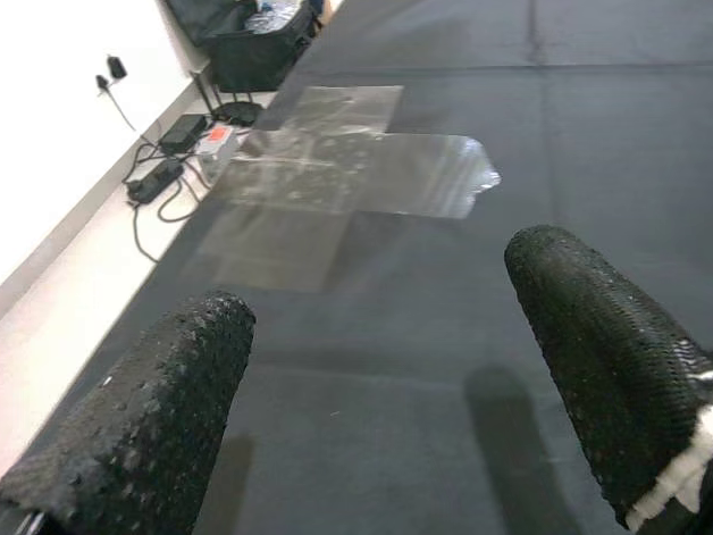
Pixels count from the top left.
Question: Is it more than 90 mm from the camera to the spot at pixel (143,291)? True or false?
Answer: True.

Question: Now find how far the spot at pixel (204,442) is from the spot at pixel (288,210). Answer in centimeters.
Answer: About 15.7 cm.

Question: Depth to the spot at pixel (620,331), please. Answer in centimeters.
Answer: About 6.6 cm.

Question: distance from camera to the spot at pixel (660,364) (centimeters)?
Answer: About 6.1 cm.

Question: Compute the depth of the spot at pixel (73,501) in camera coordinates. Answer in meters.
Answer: About 0.053 m.

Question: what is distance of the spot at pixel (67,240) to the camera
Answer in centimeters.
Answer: About 129.2 cm.

